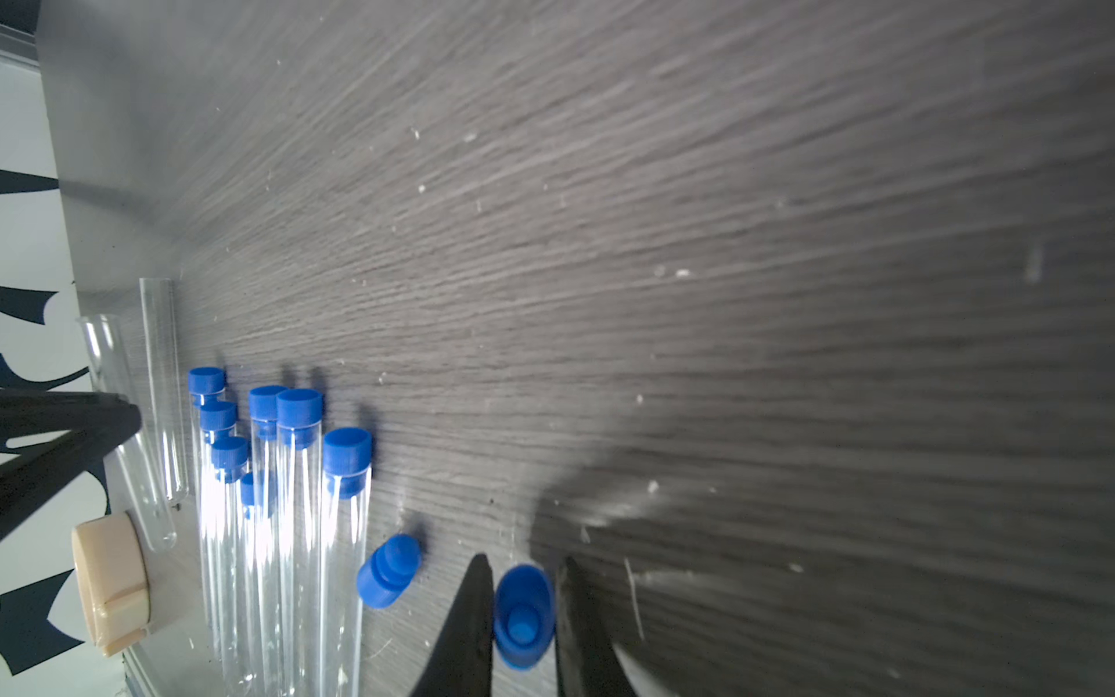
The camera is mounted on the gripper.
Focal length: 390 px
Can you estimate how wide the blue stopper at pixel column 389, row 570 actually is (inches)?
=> About 0.6 in.
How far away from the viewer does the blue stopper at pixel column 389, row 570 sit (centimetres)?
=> About 12.4 cm.
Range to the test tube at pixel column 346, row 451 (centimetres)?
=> About 13.0 cm.
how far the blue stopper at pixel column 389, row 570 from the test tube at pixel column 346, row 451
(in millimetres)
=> About 38 mm.
